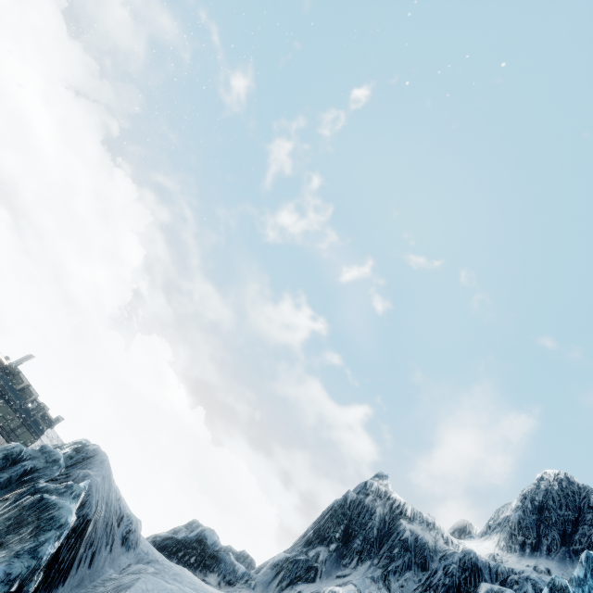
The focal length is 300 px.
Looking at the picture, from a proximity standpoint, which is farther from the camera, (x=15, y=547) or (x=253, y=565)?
(x=253, y=565)

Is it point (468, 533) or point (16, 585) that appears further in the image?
point (468, 533)

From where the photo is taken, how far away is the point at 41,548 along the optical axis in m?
5.23

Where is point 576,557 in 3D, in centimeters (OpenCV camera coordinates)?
(1752, 1630, 1853)

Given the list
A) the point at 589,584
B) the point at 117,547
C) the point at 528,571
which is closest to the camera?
the point at 117,547

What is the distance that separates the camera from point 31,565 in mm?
5012

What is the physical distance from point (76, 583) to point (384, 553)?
58.0 feet

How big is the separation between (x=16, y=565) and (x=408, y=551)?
20408mm

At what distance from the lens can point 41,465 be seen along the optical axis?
25.5 ft

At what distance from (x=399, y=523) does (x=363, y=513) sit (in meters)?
2.45

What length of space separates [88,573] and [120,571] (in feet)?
4.73

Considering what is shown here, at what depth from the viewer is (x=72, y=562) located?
7.05 metres

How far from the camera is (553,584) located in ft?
24.4

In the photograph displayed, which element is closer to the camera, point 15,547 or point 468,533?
point 15,547

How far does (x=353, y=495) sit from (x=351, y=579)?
20.0ft

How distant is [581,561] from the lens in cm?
1069

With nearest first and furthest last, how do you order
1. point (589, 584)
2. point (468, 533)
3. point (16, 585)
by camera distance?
point (16, 585) → point (589, 584) → point (468, 533)

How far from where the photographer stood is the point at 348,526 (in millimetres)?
19953

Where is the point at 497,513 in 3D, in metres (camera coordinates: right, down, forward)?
(18.90, 20.47, 27.94)

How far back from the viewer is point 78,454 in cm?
916

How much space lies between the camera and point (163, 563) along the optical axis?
36.2ft

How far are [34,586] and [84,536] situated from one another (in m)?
2.25

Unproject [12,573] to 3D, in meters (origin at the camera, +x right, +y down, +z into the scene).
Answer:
(-4.57, 4.45, 4.77)
